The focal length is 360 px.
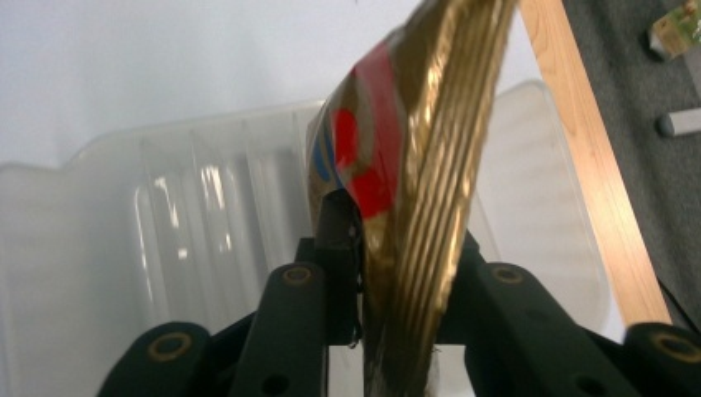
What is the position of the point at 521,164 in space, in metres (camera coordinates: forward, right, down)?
(0.194, 0.093, -0.018)

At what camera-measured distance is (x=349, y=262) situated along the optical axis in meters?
0.079

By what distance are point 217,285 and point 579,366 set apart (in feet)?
0.677

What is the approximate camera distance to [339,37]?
0.257 m

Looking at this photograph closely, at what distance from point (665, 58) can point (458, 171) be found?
1.415 meters

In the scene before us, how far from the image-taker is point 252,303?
22.2cm

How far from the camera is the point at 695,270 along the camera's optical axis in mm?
1024

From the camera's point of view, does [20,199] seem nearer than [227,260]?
Yes

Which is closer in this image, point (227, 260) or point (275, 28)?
point (227, 260)

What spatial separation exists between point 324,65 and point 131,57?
12.6cm

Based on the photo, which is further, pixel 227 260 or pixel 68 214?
pixel 227 260

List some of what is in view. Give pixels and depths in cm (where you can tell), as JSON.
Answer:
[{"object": "ribbed tub", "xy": [190, 215], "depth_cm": 22.3}, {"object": "bag", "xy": [412, 156]}]

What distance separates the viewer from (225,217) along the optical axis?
0.226 meters

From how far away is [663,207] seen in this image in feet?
3.398

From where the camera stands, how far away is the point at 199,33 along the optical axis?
0.241 meters

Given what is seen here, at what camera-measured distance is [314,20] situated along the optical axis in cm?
25.5

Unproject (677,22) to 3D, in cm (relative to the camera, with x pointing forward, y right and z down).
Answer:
(100.6, 91.8, -49.3)

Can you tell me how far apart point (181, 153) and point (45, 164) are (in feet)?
0.288
